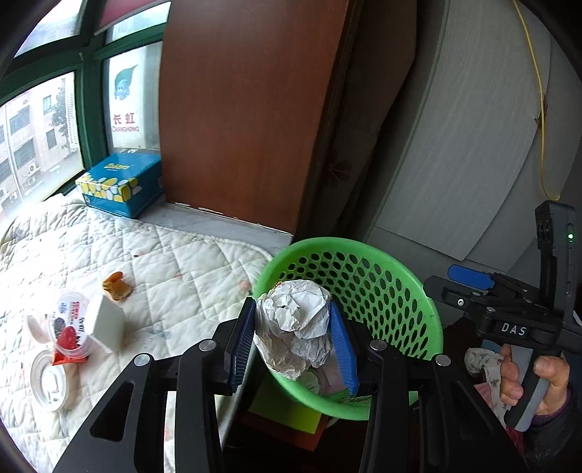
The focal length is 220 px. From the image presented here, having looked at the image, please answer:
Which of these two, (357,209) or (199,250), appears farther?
(357,209)

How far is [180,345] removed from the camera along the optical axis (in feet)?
0.787

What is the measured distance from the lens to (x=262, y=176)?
1.186 feet

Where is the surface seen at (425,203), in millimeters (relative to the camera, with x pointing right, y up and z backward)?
(374, 123, -532)

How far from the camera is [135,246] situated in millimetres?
336

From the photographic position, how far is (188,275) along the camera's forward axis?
1.043 ft

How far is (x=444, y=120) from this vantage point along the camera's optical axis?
0.374 m

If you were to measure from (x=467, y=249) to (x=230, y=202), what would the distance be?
72.6cm

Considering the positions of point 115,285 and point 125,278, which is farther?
point 125,278

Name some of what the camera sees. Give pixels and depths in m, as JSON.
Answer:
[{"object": "crumpled white paper wrapper", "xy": [297, 320], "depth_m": 0.107}, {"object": "blue tissue box", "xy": [122, 182], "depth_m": 0.339}, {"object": "brown panel", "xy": [247, 109], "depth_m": 0.288}, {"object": "white quilt", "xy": [175, 262], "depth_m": 0.330}, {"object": "white block", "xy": [106, 324], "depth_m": 0.185}, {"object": "orange scrap", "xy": [116, 287], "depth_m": 0.256}]

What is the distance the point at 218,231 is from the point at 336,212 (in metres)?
0.459

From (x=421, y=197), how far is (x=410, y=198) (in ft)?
0.107

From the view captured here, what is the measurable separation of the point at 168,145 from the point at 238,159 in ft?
0.506

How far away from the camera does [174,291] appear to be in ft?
0.962

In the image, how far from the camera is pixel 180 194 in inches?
16.77

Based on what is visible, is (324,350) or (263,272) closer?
(324,350)

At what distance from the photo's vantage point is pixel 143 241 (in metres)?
0.347

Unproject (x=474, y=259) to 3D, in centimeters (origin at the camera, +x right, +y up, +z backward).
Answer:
(66.1, -4.3, -60.0)
